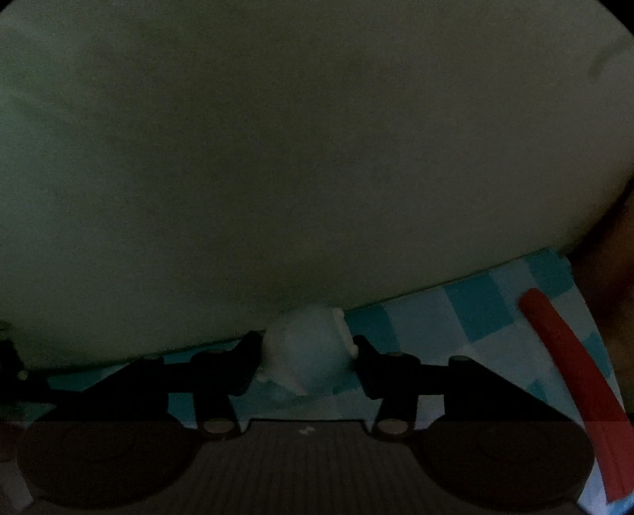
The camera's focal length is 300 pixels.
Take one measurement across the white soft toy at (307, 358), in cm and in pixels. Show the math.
Physical span ≈ 4.4 cm
Endpoints: (302, 395), (316, 305)
Span in the image = √((316 − 302)² + (395 − 305)²) = 91 px
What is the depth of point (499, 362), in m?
0.186
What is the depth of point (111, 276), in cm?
10.5
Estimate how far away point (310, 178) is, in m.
0.096
